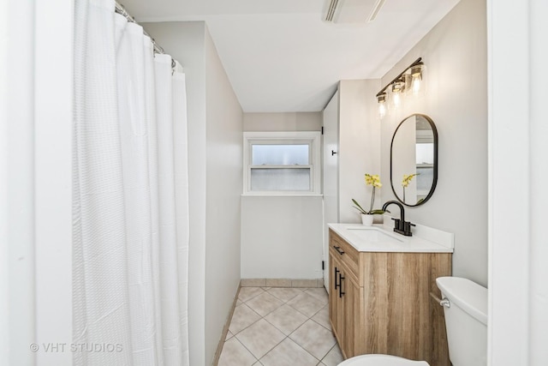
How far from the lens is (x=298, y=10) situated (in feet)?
3.95

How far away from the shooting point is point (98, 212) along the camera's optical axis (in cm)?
70

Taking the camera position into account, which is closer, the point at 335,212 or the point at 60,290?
the point at 60,290

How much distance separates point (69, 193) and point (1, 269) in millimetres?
178

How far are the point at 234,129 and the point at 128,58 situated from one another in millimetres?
1420

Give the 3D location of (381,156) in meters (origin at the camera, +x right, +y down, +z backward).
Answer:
(1.04, -0.26, -2.00)

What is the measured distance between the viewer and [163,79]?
3.36ft

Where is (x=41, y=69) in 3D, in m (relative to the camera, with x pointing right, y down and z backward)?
(-0.42, -0.21, -0.38)

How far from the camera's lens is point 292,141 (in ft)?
9.59

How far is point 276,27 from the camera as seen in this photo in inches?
52.4

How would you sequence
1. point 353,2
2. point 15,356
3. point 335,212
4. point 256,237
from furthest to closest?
1. point 256,237
2. point 335,212
3. point 353,2
4. point 15,356

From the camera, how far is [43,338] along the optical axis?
1.29 ft

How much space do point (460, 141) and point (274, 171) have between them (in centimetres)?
208

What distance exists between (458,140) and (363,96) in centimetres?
106

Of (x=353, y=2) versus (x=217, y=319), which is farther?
(x=217, y=319)

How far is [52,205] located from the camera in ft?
1.36

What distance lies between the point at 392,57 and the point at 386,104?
13.8 inches

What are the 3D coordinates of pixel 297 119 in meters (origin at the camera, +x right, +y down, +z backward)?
(0.32, -0.87, -2.86)

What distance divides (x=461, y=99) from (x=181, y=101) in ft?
5.08

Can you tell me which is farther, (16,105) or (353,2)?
(353,2)

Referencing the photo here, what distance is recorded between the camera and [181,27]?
51.2 inches

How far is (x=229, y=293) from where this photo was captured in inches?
81.0

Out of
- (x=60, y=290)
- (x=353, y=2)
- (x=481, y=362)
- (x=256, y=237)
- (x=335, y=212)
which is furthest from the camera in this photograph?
(x=256, y=237)
